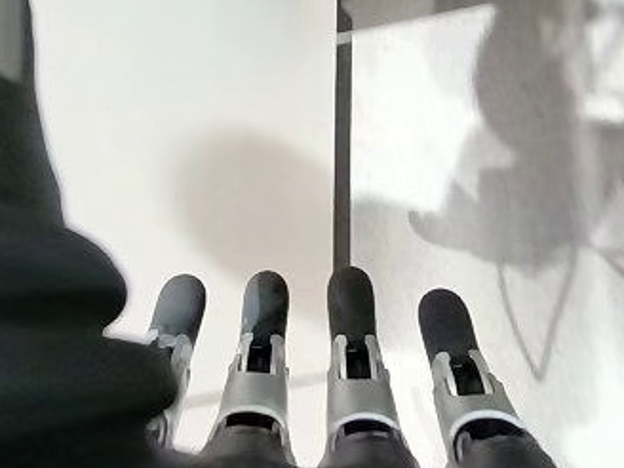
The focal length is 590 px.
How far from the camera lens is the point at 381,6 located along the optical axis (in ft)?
2.191

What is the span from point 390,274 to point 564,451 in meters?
0.203

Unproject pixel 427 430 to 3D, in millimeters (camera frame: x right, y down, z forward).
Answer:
(103, 176, 566)

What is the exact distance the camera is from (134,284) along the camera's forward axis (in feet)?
1.119

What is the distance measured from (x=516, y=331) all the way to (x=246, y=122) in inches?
12.13

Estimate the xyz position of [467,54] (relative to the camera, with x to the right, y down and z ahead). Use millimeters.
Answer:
(163, -190, 620)

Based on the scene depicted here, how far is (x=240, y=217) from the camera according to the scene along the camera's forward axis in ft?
1.445

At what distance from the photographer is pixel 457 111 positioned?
0.615m

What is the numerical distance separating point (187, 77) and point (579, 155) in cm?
37.5

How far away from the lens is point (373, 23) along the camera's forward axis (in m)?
0.668

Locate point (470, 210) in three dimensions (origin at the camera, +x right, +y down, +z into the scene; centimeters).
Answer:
(15.6, -2.4, 59.2)

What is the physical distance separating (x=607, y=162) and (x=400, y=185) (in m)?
0.189

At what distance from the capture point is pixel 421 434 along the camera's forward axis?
568 millimetres

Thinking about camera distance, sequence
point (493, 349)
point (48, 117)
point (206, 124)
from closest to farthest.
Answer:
point (48, 117) < point (206, 124) < point (493, 349)

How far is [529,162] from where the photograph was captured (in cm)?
58.0

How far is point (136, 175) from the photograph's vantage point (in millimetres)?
347

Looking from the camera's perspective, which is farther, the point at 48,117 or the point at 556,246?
the point at 556,246

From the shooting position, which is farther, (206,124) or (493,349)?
(493,349)

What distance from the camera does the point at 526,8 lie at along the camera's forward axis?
601 mm

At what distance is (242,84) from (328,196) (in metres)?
0.163

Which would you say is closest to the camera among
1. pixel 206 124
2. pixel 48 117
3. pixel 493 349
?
pixel 48 117

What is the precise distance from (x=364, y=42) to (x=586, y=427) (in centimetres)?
43.5
